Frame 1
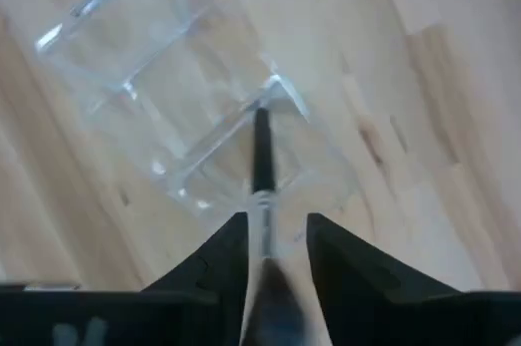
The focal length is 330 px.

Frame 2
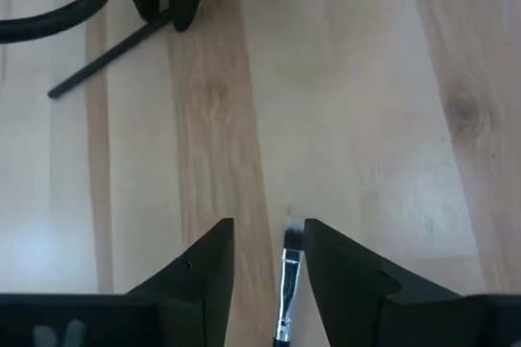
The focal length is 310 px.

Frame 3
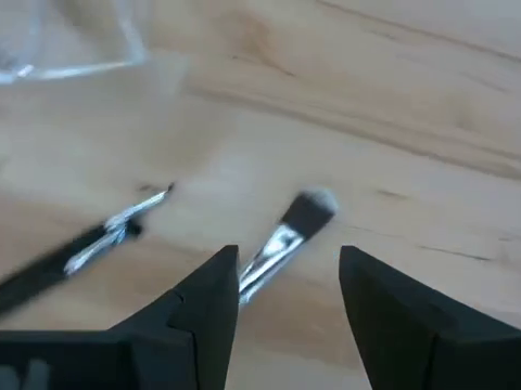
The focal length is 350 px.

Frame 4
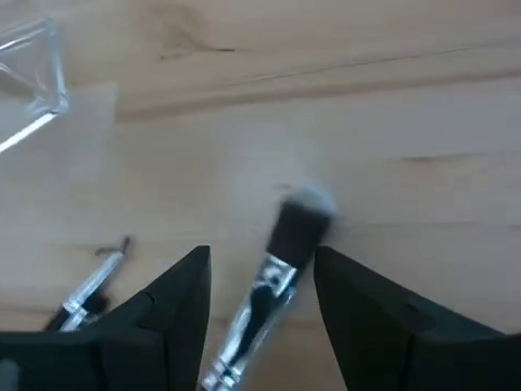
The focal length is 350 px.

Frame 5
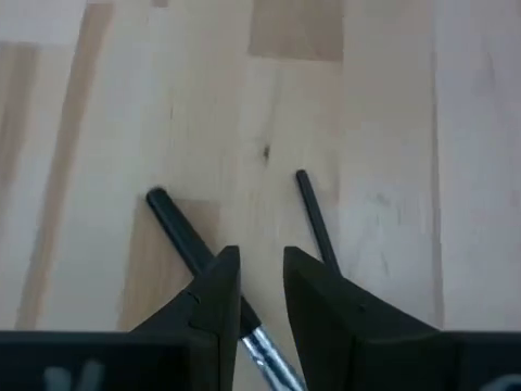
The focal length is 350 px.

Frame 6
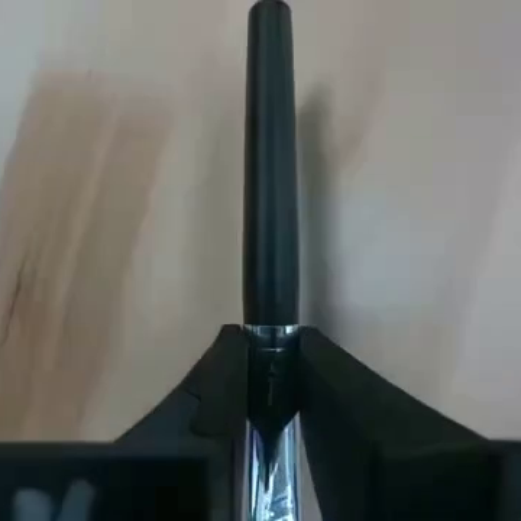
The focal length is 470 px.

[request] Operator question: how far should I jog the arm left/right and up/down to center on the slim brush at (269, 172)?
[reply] 0.1 centimetres left, 3.9 centimetres up
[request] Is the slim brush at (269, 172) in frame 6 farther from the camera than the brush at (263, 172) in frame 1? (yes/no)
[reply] no
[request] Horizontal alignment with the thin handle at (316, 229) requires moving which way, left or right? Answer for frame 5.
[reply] right
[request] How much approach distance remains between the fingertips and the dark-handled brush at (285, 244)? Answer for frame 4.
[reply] 1.3 centimetres
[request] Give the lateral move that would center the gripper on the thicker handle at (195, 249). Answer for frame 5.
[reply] 2.4 centimetres left
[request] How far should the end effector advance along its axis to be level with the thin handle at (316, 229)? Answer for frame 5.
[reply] 3.8 centimetres
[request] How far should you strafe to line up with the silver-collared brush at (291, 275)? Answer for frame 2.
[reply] 1.3 centimetres right
